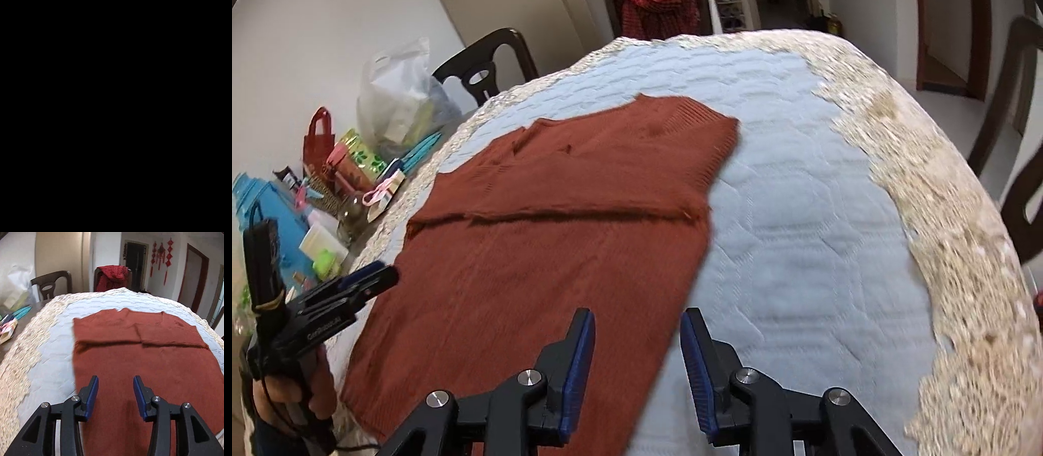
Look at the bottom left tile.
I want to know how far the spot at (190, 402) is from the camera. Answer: Maybe 11.1 centimeters.
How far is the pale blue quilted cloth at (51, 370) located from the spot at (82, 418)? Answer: It comes to 12.9 centimeters.
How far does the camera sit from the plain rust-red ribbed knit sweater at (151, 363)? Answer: Around 17.3 centimeters.
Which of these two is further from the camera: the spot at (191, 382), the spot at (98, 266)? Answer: The spot at (98, 266) is further away.
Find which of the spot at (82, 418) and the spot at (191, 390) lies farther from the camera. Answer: The spot at (191, 390) is further.
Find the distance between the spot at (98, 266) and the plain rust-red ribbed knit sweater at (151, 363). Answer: It comes to 194.2 centimeters.
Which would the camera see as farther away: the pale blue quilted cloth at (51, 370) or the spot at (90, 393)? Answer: It would be the pale blue quilted cloth at (51, 370).
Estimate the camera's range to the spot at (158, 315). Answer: The camera is 33.0 centimeters from the spot at (158, 315).
